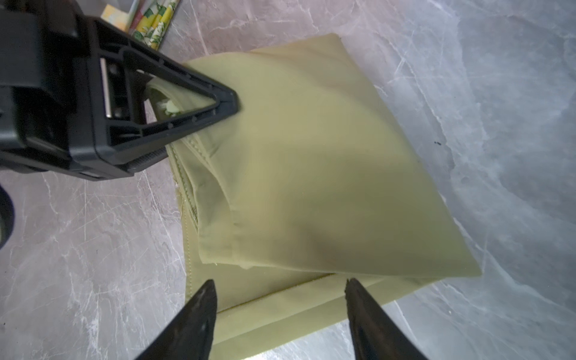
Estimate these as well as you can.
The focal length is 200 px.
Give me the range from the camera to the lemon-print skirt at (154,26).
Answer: 28 cm
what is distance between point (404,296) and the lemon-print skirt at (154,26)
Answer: 42 cm
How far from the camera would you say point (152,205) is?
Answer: 23 cm
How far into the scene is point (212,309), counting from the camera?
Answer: 9 cm
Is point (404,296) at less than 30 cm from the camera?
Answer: Yes
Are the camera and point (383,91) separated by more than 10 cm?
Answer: Yes
